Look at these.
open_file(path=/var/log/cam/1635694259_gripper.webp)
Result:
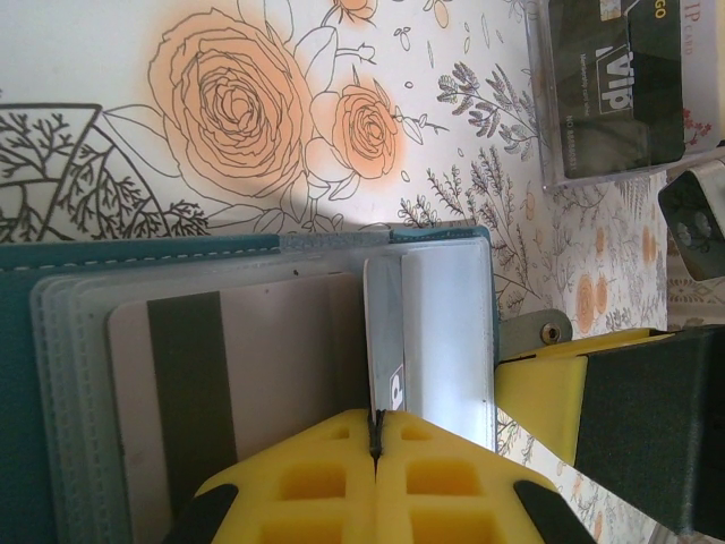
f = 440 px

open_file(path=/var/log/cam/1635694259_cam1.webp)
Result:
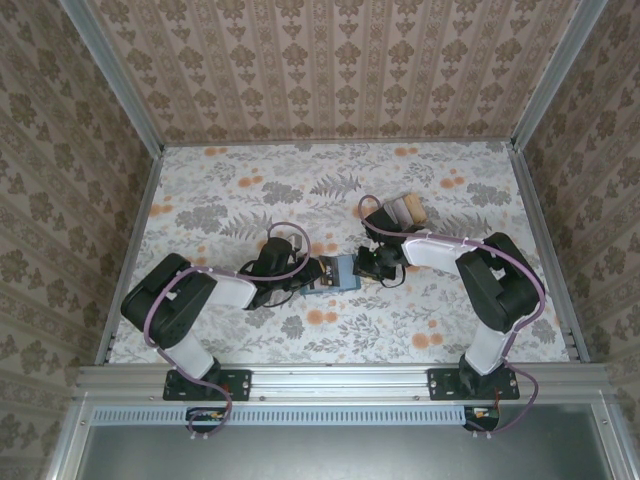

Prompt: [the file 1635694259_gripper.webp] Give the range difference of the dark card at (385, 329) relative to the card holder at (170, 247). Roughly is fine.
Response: Depth difference is 26 millimeters.

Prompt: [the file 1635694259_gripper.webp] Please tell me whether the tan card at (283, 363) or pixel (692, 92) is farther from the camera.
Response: Pixel (692, 92).

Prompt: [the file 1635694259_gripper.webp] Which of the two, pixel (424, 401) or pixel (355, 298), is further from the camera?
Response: Probably pixel (424, 401).

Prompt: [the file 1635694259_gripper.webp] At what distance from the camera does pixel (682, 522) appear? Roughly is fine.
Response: Approximately 128 millimeters.

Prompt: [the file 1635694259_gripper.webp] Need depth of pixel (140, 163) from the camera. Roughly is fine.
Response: It's about 80 millimeters away.

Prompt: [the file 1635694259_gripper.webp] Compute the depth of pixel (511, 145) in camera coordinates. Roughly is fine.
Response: It's roughly 201 millimeters from the lens.

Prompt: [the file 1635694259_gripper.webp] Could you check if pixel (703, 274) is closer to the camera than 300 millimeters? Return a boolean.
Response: true

